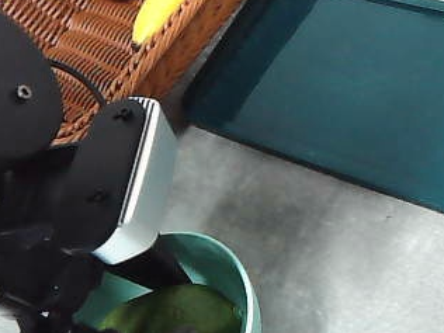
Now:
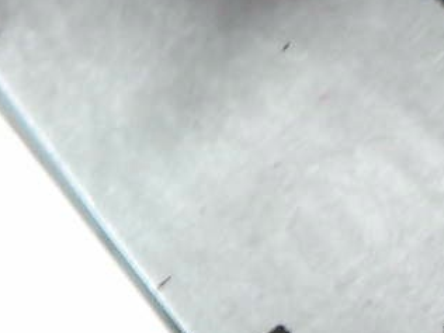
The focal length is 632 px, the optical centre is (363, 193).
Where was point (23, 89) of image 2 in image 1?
out of view
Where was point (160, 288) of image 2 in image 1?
out of view
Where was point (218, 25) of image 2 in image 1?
hidden
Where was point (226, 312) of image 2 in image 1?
out of view
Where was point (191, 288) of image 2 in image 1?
out of view
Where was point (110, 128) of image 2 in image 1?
out of view
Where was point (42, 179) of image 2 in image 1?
out of view
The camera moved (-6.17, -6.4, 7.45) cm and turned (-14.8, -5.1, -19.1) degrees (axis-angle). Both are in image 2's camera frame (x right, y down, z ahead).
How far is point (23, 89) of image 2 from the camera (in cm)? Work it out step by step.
Same point in image 1: out of view, so can't triangulate
Estimated depth ≈ 41.6 cm
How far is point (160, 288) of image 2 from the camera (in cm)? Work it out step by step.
Same point in image 1: out of view, so can't triangulate
Estimated depth ≈ 35.6 cm
